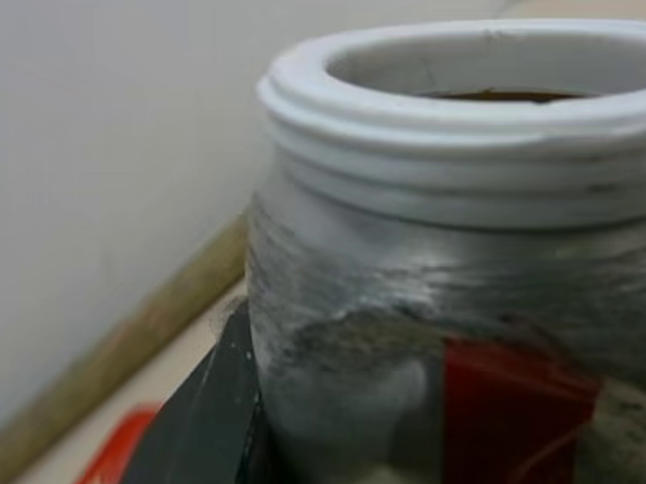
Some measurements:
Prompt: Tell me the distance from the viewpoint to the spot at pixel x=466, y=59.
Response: It's about 7 centimetres away.

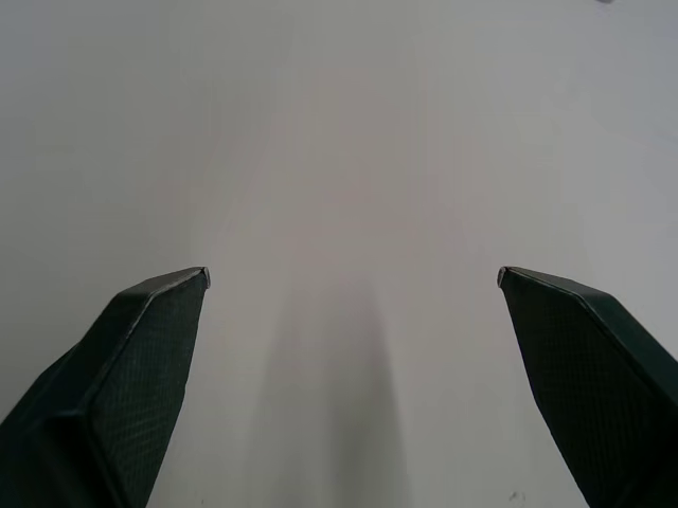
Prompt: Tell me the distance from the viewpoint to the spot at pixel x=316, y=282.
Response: It's about 15 centimetres away.

